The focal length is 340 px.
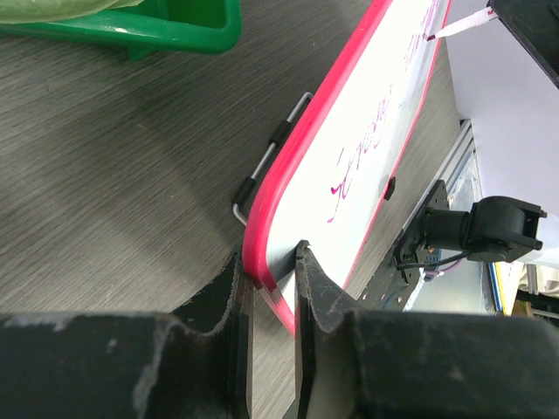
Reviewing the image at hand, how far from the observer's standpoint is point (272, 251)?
116 millimetres

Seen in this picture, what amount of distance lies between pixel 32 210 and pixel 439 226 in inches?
19.88

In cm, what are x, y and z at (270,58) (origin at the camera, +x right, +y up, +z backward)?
(-0.9, 13.6, -30.3)

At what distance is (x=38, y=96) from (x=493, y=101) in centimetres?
73.0

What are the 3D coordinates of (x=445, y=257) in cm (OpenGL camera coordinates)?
(29.5, -8.2, -61.1)

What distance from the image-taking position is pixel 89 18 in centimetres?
14.4

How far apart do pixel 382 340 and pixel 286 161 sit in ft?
0.27

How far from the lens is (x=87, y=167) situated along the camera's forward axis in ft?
0.67

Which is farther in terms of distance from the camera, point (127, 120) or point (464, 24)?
point (464, 24)

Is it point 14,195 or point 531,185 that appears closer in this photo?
point 14,195

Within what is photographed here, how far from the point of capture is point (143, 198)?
0.753ft

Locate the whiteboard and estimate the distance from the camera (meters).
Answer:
(367, 114), 0.175 meters

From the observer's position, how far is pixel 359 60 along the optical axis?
0.428 ft

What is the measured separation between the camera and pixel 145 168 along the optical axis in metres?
0.23

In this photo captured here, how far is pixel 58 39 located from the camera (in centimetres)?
18.9

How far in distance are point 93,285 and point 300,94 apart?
0.798 ft

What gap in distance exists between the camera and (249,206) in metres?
0.29

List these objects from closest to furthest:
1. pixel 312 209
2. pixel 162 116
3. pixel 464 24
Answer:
pixel 312 209, pixel 162 116, pixel 464 24
